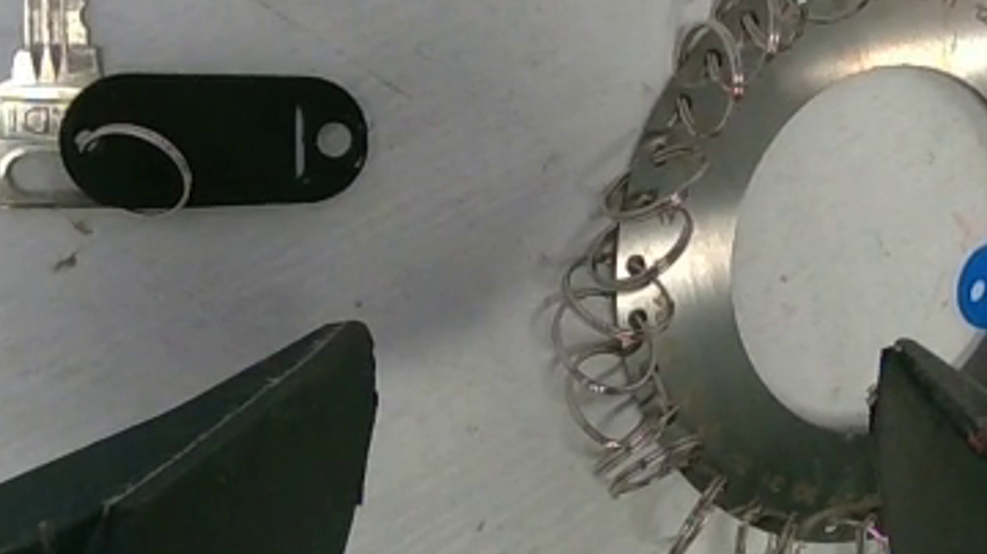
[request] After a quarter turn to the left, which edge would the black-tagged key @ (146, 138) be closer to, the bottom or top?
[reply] Bottom.
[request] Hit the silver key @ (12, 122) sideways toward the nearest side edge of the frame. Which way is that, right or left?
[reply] Left.
